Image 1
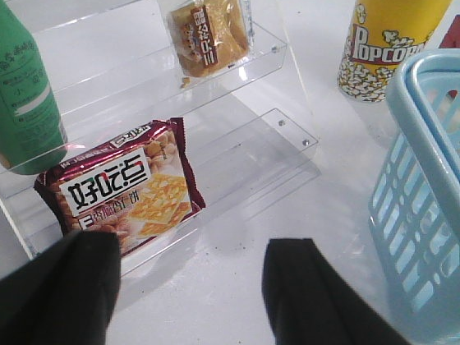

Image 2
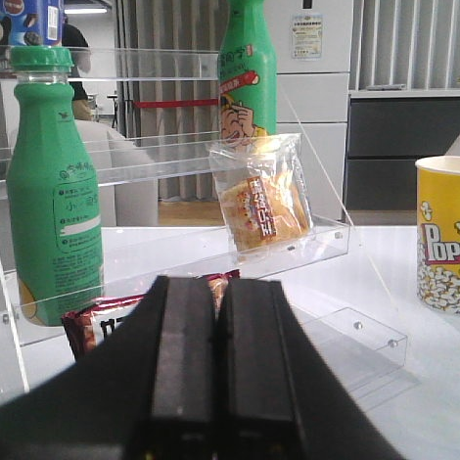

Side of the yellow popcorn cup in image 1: right.
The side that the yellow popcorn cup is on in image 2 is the right.
